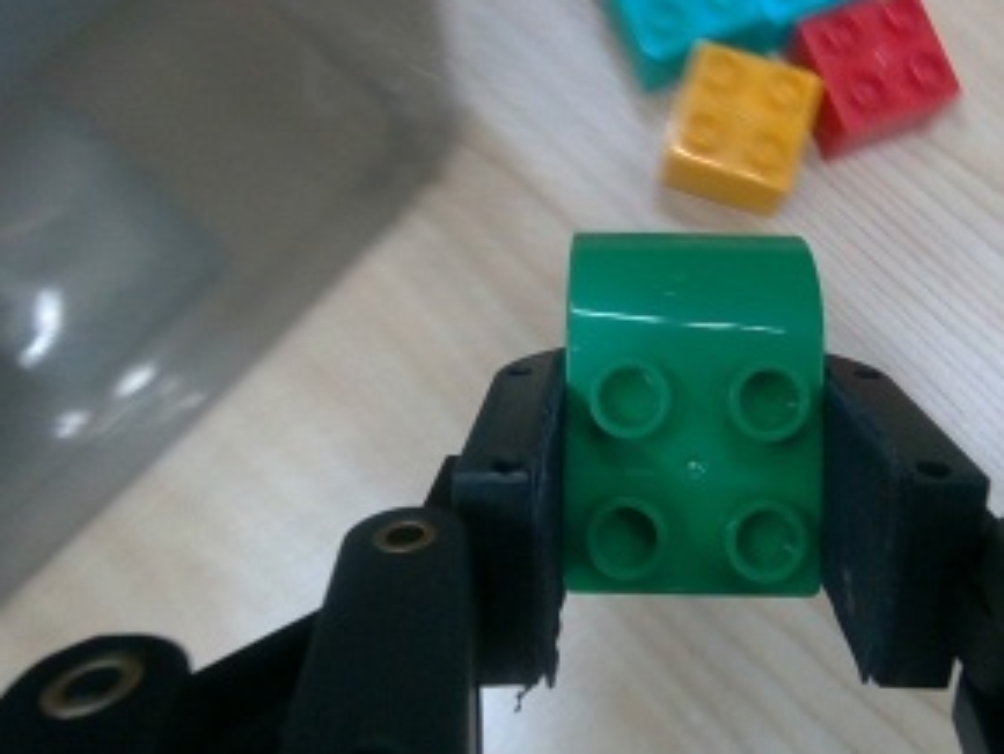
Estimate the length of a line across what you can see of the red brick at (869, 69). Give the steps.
Real span: about 3.1 cm
Edge pixels: (825, 86), (938, 43)
Apparent span = sqrt((938 - 825)^2 + (86 - 43)^2) = 121 px
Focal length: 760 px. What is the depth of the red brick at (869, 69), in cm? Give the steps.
Depth = focal length * real span / apparent span = 760 * 3.1 / 121 = 19.5 cm
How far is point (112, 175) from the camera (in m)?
0.196
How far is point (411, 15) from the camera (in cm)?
20.5
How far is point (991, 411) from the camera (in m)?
0.193
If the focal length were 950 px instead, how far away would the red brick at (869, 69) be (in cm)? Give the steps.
Depth = focal length * real span / apparent span = 950 * 3.1 / 121 = 24.3 cm
